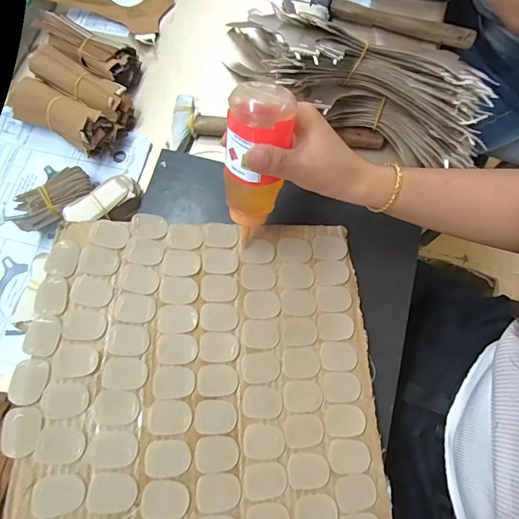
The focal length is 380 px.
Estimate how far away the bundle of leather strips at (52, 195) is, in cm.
42.3
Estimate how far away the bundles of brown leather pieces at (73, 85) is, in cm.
46.6
